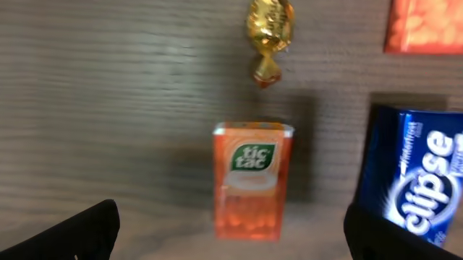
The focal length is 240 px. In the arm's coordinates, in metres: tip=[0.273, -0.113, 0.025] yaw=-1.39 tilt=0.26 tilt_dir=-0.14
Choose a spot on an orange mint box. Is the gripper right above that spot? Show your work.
Orange mint box: at (252, 180)
Going straight down, the gripper lands at: (226, 196)
Gap right in the picture ≈ 0.013 m
Gap up in the picture ≈ 0.009 m
Picture right, in the arm's axes = (cos(yaw), sin(yaw)) = (cos(-1.39), sin(-1.39)) = (0.180, -0.984)
Picture up, in the arm's axes = (-sin(yaw), cos(yaw)) = (0.984, 0.180)
Move = gap right · picture right + gap up · picture up = 0.013 · (0.180, -0.984) + 0.009 · (0.984, 0.180) = (0.011, -0.011) m
Target = tip + move = (0.273, -0.113) + (0.011, -0.011) = (0.284, -0.124) m
Distance to move = √(0.011² + (-0.011)²) = 0.016 m
Lined up (within 0.02 m)? 0.016 < 0.02, so yes
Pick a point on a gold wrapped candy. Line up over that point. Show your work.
Gold wrapped candy: at (269, 36)
Going straight down, the gripper lands at: (226, 196)
Gap right in the picture ≈ 0.020 m
Gap up in the picture ≈ 0.075 m
Picture right, in the arm's axes = (cos(yaw), sin(yaw)) = (cos(-1.39), sin(-1.39)) = (0.180, -0.984)
Picture up, in the arm's axes = (-sin(yaw), cos(yaw)) = (0.984, 0.180)
Move = gap right · picture right + gap up · picture up = 0.020 · (0.180, -0.984) + 0.075 · (0.984, 0.180) = (0.077, -0.006) m
Target = tip + move = (0.273, -0.113) + (0.077, -0.006) = (0.350, -0.119) m
Distance to move = √(0.077² + (-0.006)²) = 0.077 m
Lined up already (within 0.02 m)? 0.077 ≥ 0.02, so no
